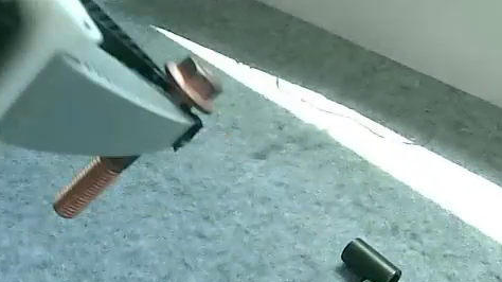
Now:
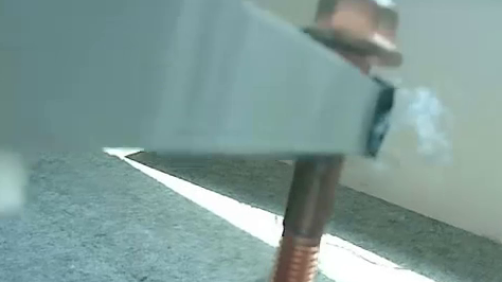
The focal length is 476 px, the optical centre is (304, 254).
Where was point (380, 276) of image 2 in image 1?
[388, 152]
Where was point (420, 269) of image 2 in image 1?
[431, 145]
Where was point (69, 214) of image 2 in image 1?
hidden
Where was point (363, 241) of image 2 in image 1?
[372, 111]
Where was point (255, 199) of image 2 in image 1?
[254, 57]
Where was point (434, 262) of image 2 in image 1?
[447, 137]
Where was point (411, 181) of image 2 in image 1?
[430, 40]
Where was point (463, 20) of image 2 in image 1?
out of view
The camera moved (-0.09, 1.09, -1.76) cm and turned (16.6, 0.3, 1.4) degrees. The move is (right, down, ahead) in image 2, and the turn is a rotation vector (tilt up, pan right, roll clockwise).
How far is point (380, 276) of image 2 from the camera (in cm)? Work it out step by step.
In image 1: (388, 152)
Lens distortion: small
Corrected for the turn = (388, 152) rotated by (-16.6, -0.3, -1.4) degrees = (383, 290)
Disparity in y = 290 - 276 = 14 px
Pixels from centre = 290 - 254 = 36 px
Depth = (focal length · move down - pixels from centre · move ahead) / disparity = (476 · 1.09 - 36 · (-1.76)) / 14 = (518.84 - (-63.36)) / 14 = 582.2 / 14 = 41.6 cm
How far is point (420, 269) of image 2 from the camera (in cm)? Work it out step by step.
In image 1: (431, 145)
Lens distortion: small
Corrected for the turn = (431, 145) rotated by (-16.6, -0.3, -1.4) degrees = (424, 282)
Disparity in y = 282 - 269 = 13 px
Pixels from centre = 282 - 254 = 28 px
Depth = (focal length · move down - pixels from centre · move ahead) / disparity = (476 · 1.09 - 28 · (-1.76)) / 13 = (518.84 - (-49.28)) / 13 = 568.12 / 13 = 43.7 cm
